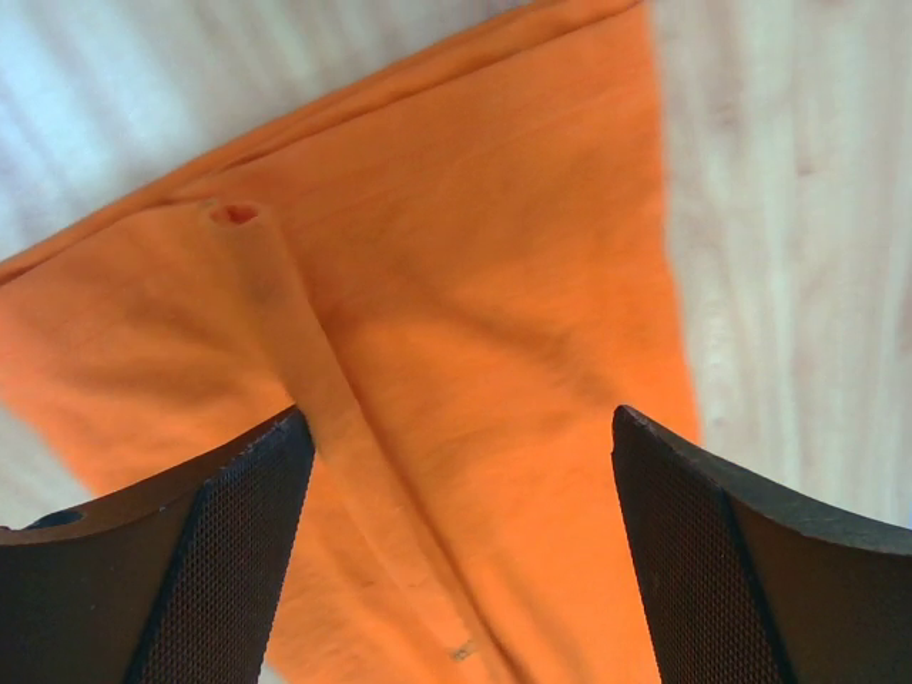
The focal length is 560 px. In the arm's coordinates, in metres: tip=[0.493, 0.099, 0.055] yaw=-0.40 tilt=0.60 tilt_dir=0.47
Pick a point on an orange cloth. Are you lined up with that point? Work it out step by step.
Orange cloth: at (422, 260)
Where the gripper would land if lowered vertically: (416, 365)
Offset right in the image ≈ 0.003 m
Offset up in the image ≈ 0.035 m
Image right, in the arm's axes = (cos(yaw), sin(yaw)) = (cos(-0.40), sin(-0.40)) = (0.921, -0.389)
Image up, in the arm's axes = (-sin(yaw), cos(yaw)) = (0.389, 0.921)
Move = offset right × image right + offset up × image up = 0.003 × (0.921, -0.389) + 0.035 × (0.389, 0.921) = (0.016, 0.031) m
Target = tip + move = (0.493, 0.099) + (0.016, 0.031) = (0.509, 0.130) m
Distance to move = √(0.016² + 0.031²) = 0.035 m
Lined up (within 0.02 m)? 0.035 ≥ 0.02, so no
